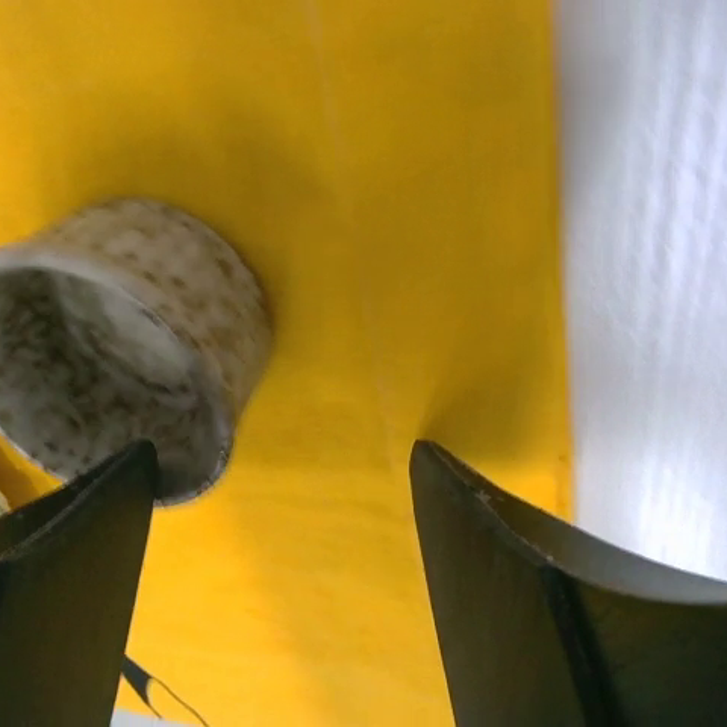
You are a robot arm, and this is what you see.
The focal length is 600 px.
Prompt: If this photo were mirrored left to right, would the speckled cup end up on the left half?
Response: no

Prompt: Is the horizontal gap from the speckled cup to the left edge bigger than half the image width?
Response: no

